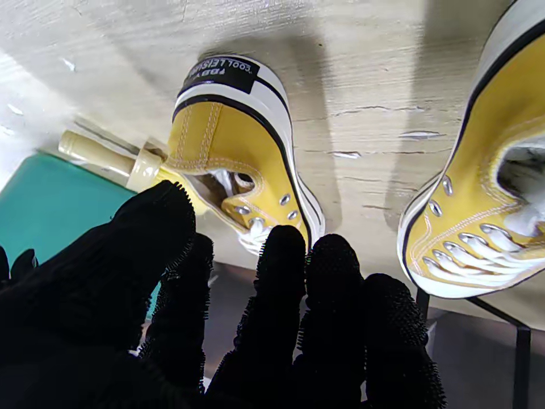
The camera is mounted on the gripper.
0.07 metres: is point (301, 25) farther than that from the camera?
yep
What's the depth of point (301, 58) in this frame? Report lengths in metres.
Depth: 0.153 metres.
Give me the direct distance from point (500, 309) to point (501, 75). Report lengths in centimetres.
36.8 centimetres or so.
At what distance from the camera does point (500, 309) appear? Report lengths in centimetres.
About 37.8 centimetres.
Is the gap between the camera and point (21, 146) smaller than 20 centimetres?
nope
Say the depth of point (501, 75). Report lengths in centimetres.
Roughly 10.4 centimetres.
